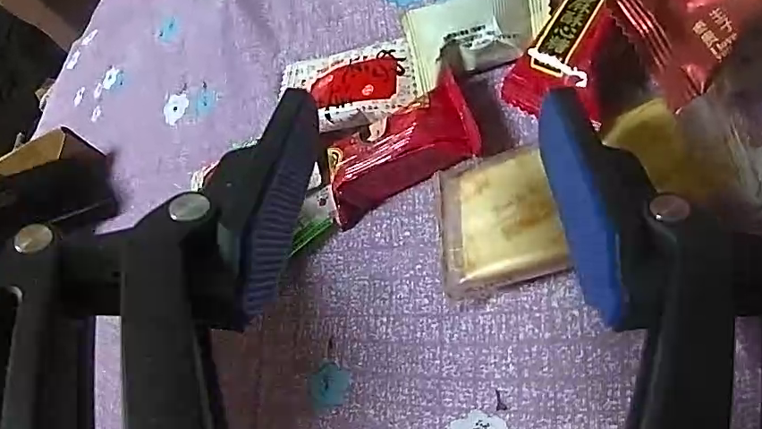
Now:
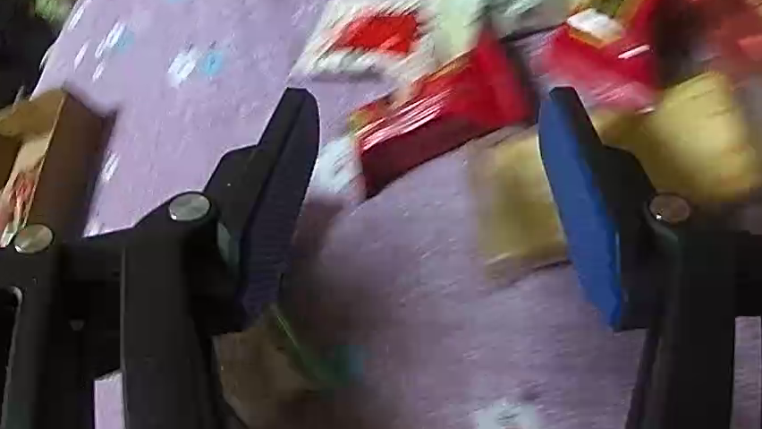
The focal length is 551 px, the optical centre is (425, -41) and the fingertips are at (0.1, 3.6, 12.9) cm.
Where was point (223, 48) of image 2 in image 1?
[214, 89]
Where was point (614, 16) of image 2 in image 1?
[571, 47]
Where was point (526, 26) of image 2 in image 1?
[489, 60]
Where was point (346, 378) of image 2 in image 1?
[332, 395]
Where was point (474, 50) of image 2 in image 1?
[440, 85]
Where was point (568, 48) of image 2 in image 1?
[529, 79]
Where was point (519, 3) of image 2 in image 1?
[480, 38]
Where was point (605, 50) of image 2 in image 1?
[563, 79]
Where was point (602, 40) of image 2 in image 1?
[560, 70]
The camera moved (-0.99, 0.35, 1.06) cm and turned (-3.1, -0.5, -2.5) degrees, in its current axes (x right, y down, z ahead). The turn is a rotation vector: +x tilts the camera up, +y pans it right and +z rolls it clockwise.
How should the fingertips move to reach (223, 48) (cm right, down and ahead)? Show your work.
Same point in image 1: (214, 89)
Lens distortion: too large to triangulate
Depth by eye ≈ 28.2 cm
Right of the camera ≈ -11.0 cm
Down from the camera ≈ 4.8 cm
From the fingertips = (right, down, depth) − fingertips = (-11.0, 4.8, 28.2) − (0.1, 3.6, 12.9) = (-11.1, 1.2, 15.3) cm
Between the fingers? no
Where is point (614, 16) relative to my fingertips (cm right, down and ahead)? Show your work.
Same point in image 1: (571, 47)
Lens distortion: too large to triangulate
Depth by eye ≈ 13.2 cm
Right of the camera ≈ 4.7 cm
Down from the camera ≈ 1.4 cm
From the fingertips = (right, down, depth) − fingertips = (4.7, 1.4, 13.2) − (0.1, 3.6, 12.9) = (4.6, -2.2, 0.3) cm
Between the fingers? no
